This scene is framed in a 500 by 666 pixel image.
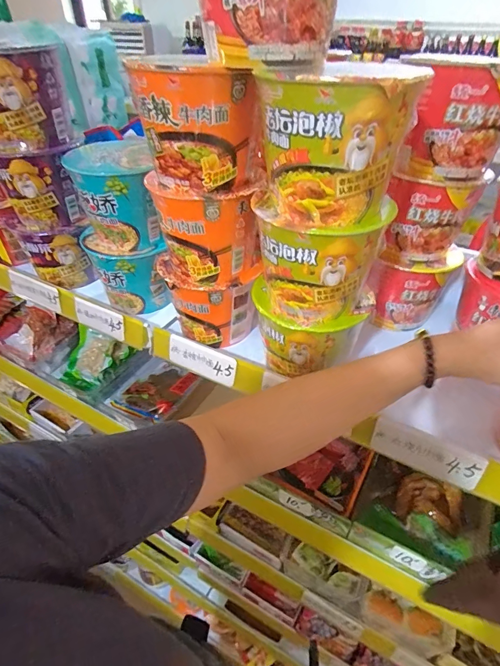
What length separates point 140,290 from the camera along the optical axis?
1.786 feet

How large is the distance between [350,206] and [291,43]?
0.423 ft

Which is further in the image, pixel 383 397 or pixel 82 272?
pixel 82 272

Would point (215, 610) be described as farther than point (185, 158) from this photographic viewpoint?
Yes

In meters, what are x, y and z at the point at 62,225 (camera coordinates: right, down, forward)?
(-0.271, -0.156, 0.556)

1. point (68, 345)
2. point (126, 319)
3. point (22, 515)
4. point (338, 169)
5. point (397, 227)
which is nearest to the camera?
point (22, 515)

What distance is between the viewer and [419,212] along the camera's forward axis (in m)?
0.45

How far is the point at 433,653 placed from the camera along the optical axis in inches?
26.48

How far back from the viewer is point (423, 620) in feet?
2.27

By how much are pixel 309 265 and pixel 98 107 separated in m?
0.84

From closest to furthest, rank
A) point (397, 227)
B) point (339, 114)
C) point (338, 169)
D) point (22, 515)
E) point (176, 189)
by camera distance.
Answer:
point (22, 515) → point (339, 114) → point (338, 169) → point (176, 189) → point (397, 227)

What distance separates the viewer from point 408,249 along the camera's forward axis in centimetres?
48.3

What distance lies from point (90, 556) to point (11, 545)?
6.1cm

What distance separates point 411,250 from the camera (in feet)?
1.58

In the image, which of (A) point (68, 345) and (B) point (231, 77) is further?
(A) point (68, 345)

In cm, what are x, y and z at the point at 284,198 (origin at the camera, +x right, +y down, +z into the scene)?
(2.9, -11.6, 33.2)

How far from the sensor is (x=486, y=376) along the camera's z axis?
1.012ft

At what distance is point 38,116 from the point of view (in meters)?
0.47

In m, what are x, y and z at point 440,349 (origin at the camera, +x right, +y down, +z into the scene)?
(0.155, 0.014, 0.312)

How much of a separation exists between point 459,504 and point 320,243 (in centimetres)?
54.1

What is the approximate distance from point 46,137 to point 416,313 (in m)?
0.54

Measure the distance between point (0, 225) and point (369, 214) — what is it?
57.6 cm

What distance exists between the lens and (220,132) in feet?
1.15
